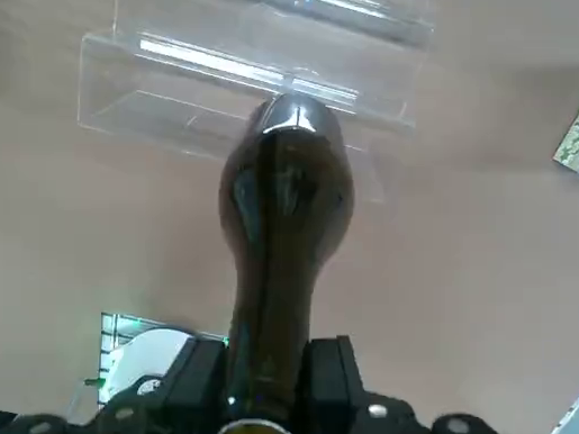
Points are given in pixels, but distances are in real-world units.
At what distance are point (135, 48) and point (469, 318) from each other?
0.580 m

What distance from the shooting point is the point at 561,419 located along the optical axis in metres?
0.726

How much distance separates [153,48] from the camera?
49.6 cm

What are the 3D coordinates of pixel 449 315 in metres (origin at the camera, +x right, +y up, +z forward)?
(0.237, -0.146, 0.640)

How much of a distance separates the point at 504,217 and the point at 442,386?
1.014ft

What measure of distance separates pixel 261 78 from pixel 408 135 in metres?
0.189

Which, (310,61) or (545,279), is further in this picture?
(545,279)

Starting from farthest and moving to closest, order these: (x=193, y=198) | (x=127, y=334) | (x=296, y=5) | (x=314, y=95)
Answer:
(x=127, y=334)
(x=193, y=198)
(x=314, y=95)
(x=296, y=5)

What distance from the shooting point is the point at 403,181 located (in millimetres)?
554

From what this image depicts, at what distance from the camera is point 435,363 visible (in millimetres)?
683

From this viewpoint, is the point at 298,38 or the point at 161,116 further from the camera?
the point at 161,116

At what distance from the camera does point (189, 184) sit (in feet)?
1.857

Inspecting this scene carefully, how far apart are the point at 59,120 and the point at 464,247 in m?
0.551

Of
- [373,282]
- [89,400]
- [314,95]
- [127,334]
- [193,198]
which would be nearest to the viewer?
[314,95]

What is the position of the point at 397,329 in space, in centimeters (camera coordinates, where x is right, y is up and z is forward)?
(16.4, -17.2, 65.5)

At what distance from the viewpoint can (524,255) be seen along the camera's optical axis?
59.3 cm

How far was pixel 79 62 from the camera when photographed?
1.659ft

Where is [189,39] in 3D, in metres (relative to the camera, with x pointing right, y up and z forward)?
(-0.112, 0.199, 0.491)

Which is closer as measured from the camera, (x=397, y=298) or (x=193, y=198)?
(x=193, y=198)

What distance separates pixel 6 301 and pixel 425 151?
0.646 meters

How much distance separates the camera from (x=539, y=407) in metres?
0.716

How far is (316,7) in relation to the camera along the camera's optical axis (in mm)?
471

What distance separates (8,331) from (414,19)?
2.408 feet
